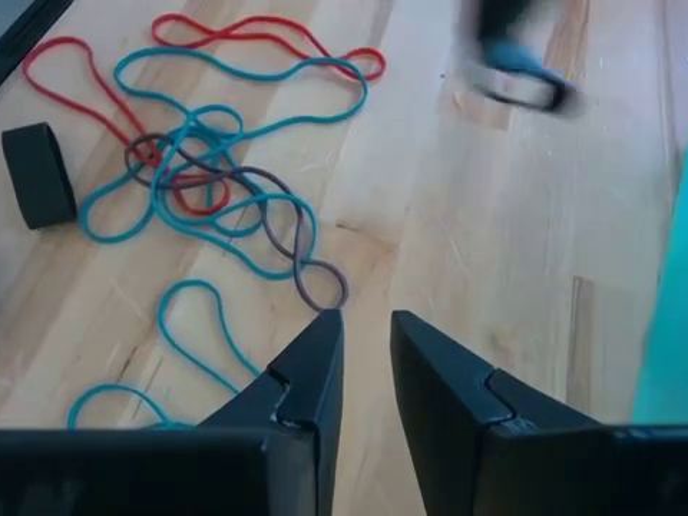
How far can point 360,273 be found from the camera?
221mm

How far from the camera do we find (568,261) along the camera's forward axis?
0.237 m

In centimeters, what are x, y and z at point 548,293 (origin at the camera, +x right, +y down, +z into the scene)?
(9.9, 1.7, 22.8)

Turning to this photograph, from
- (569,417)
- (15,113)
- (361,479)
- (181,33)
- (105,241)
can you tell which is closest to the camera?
(569,417)

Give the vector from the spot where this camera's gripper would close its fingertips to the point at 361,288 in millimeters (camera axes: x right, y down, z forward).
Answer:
(0, -4, 108)

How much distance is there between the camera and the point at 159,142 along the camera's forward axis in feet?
0.777

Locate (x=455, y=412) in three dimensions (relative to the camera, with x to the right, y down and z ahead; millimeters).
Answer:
(17, 23, 71)

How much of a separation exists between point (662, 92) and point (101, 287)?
0.347 m

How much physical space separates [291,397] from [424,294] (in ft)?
0.528

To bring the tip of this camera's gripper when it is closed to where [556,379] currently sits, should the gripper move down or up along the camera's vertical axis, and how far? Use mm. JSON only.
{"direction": "down", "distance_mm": 36}

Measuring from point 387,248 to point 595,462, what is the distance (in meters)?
0.189

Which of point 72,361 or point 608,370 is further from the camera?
point 608,370

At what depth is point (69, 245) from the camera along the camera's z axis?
0.689 feet

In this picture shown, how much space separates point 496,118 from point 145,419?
24.0cm

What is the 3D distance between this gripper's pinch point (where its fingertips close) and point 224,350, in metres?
0.108

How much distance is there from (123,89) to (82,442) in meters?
0.262

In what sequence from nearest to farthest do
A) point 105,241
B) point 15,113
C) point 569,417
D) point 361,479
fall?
point 569,417, point 361,479, point 105,241, point 15,113

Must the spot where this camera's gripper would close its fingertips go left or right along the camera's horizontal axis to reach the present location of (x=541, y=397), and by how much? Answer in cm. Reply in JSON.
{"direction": "right", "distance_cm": 2.0}

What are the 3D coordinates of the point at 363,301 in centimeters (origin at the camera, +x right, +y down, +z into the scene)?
(0.9, 2.0, 21.5)

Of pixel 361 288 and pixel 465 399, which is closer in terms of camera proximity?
pixel 465 399

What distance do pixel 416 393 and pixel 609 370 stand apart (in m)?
0.168

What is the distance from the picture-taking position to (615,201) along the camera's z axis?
10.12 inches

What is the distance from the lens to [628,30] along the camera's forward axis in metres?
0.324

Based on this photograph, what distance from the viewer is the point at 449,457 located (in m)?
0.074

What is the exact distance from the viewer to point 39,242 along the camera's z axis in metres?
0.209

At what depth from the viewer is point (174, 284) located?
208 millimetres
